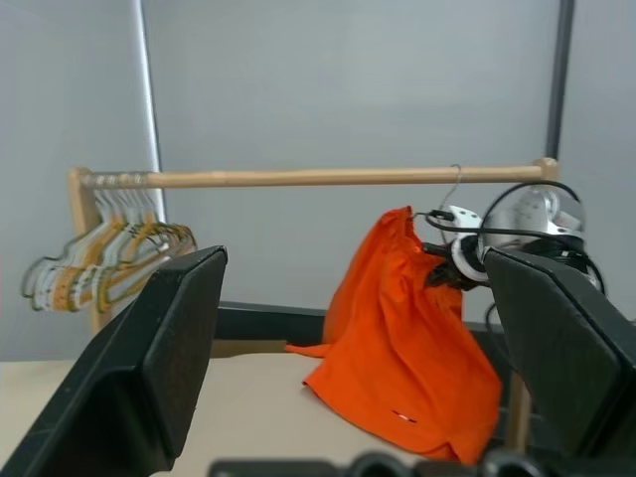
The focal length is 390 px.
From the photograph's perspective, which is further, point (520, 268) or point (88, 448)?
point (520, 268)

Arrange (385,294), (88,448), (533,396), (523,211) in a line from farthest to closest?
(385,294) → (523,211) → (533,396) → (88,448)

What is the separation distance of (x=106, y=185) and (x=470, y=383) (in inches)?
28.06

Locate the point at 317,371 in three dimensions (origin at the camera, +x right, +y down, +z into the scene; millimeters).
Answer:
(-3, 213, 642)

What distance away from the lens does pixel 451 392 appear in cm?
55.0

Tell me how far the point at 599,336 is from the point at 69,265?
785 millimetres

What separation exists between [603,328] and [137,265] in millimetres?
756

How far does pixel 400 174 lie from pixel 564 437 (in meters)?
0.59

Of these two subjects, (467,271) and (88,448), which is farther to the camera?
(467,271)

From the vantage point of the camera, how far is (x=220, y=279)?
98 millimetres

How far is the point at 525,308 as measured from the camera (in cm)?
8.7

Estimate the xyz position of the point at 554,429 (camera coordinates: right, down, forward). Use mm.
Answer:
(46, 37, 77)

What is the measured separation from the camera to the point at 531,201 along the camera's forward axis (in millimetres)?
441

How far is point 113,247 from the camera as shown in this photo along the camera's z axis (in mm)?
707

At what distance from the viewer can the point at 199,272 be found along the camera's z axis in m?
0.08

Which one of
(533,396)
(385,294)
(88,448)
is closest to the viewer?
(88,448)

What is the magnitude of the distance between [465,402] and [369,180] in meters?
0.37

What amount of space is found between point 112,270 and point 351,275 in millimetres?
417

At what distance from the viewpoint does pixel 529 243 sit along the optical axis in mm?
409

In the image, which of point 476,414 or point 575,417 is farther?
point 476,414

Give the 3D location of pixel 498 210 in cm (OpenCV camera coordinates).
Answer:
(22.6, -4.0, 49.4)

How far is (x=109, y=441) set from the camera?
0.208 ft

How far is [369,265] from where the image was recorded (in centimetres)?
67.1
